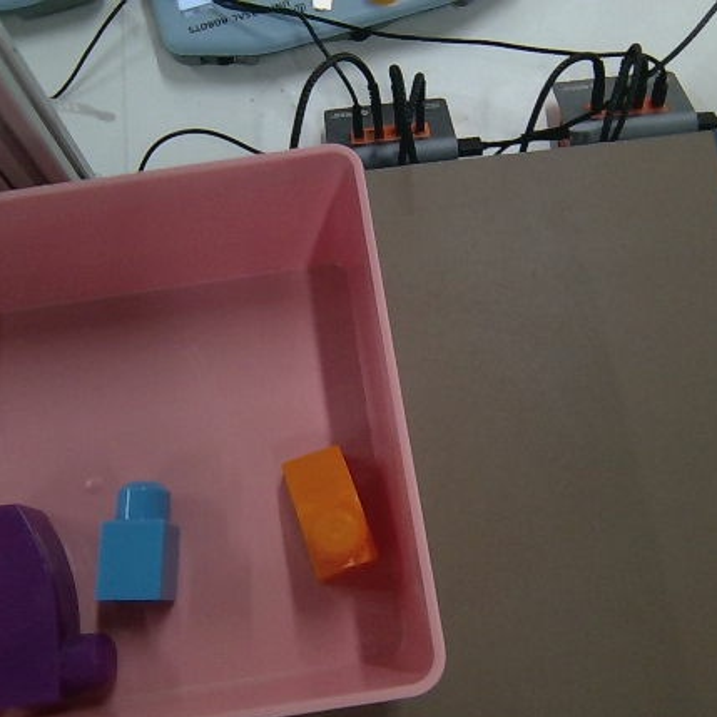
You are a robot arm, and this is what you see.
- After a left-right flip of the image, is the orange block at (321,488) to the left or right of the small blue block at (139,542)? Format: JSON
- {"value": "left"}
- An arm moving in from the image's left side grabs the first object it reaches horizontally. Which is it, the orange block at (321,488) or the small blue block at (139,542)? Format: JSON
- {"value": "the small blue block"}
